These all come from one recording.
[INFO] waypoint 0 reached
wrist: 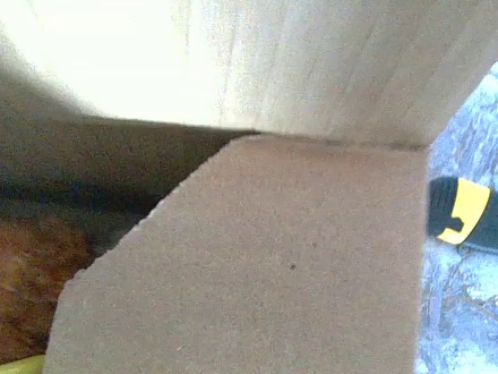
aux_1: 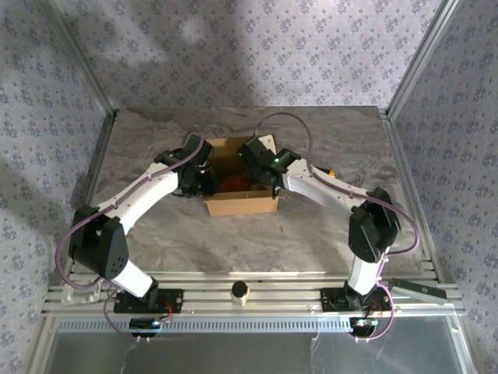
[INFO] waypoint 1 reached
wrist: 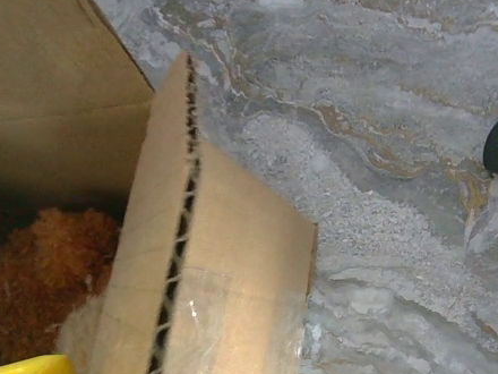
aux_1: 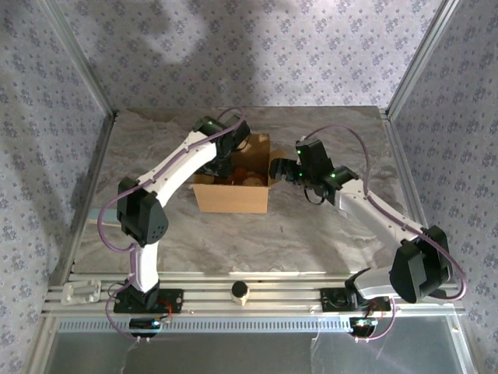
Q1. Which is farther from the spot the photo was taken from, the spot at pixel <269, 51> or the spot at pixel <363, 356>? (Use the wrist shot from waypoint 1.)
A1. the spot at pixel <269, 51>

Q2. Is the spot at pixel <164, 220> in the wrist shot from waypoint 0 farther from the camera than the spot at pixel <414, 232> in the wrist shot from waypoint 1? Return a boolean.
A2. false

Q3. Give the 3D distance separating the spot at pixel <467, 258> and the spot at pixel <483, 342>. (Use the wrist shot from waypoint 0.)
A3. 5 cm

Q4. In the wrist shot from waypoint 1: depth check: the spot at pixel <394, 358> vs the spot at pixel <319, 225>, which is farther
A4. the spot at pixel <319, 225>

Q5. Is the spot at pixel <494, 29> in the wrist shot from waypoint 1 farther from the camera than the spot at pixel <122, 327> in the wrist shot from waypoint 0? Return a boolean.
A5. true

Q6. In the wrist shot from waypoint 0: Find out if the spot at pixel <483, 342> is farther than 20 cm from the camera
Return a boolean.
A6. true

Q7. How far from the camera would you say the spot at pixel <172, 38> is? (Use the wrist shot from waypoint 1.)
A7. 38 cm

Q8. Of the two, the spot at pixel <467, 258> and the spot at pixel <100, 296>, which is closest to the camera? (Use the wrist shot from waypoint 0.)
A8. the spot at pixel <100, 296>

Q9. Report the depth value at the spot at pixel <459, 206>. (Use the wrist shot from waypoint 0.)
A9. 25 cm

